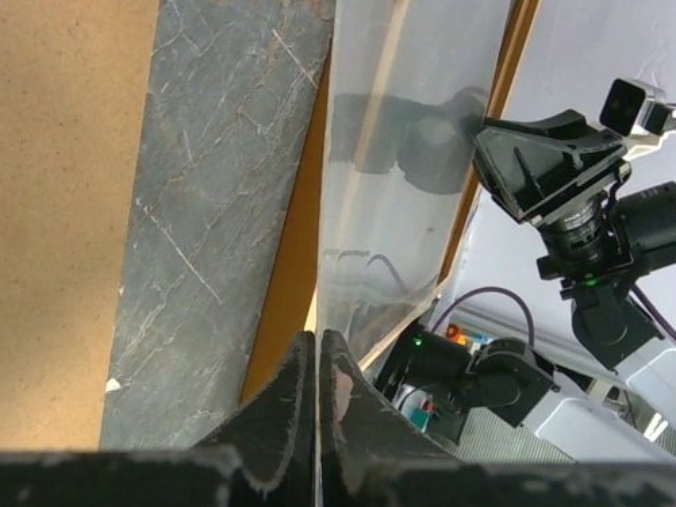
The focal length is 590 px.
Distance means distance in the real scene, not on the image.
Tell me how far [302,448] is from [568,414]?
1.817 ft

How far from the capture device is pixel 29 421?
12.9 centimetres

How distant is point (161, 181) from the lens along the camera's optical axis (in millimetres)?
154

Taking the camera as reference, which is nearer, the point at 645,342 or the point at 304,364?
the point at 304,364

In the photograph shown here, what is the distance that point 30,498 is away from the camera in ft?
0.103

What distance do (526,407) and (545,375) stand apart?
1.45 inches

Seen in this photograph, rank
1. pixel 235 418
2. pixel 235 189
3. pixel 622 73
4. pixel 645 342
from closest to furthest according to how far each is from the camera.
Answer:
pixel 235 418, pixel 235 189, pixel 645 342, pixel 622 73

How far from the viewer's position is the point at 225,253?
0.199 metres

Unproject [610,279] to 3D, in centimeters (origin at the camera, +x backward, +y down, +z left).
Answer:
(-53.2, 2.4, -24.6)

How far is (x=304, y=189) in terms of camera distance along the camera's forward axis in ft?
0.761

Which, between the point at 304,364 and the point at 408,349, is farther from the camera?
the point at 408,349

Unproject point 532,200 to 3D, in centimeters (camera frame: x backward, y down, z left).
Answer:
(-48.3, -4.3, -15.9)

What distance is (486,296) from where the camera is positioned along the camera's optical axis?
36.09 inches

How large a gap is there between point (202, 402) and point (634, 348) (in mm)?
445

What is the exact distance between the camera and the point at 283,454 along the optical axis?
0.072 meters

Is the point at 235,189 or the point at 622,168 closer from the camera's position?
the point at 235,189

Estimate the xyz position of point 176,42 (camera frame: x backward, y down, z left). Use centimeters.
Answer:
(-14.1, -5.1, 3.9)

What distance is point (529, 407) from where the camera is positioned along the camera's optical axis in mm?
570

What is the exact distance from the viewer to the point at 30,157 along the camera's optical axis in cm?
10.7

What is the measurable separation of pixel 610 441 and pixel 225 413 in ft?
1.486

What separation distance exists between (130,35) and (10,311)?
61 millimetres

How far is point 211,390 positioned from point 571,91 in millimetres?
600

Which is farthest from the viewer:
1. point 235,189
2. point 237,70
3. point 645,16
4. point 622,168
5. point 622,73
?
point 622,73
